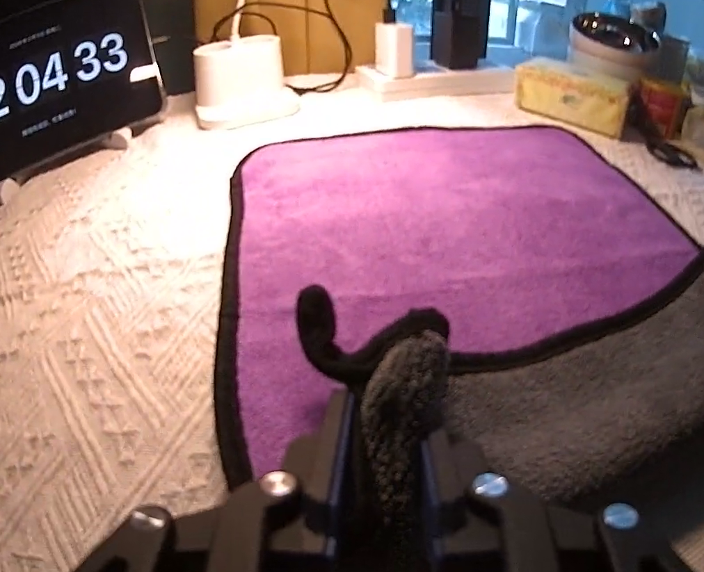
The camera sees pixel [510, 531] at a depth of 62 mm.
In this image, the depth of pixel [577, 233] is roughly 226 mm.
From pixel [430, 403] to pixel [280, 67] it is 408 mm.
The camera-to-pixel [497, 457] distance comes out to 119 mm.
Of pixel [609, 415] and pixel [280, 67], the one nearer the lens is pixel [609, 415].
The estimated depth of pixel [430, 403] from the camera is 102 mm.
